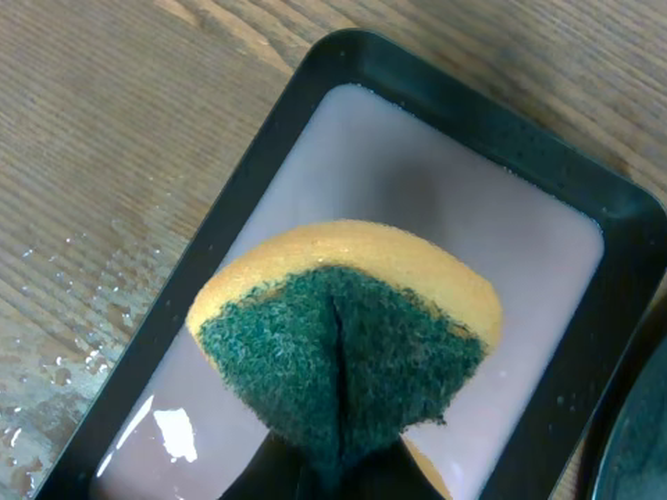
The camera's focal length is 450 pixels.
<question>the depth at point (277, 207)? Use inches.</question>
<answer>9.1 in</answer>
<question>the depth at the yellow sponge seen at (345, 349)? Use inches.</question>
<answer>2.6 in</answer>
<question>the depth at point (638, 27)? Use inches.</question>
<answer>9.9 in</answer>
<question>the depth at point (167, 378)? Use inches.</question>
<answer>8.8 in</answer>
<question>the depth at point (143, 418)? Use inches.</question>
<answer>8.7 in</answer>
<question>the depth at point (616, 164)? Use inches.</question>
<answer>9.6 in</answer>
